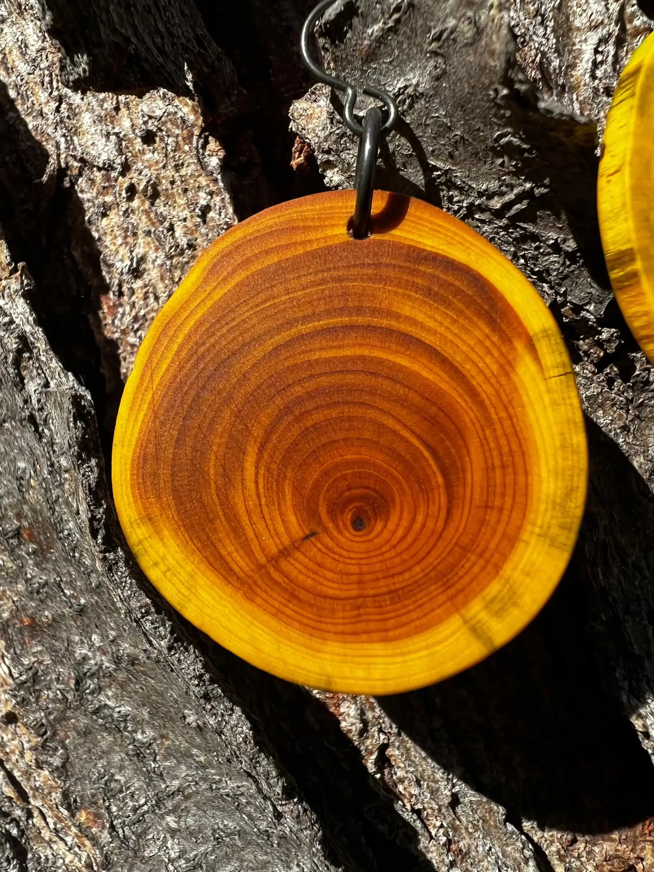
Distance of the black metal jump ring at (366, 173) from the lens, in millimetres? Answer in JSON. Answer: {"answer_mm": 64}
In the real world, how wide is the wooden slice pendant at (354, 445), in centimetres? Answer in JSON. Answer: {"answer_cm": 3.4}
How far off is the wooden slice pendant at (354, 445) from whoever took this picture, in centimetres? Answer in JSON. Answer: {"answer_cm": 6.6}
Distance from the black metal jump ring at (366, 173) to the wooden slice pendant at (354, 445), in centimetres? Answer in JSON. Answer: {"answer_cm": 1.9}
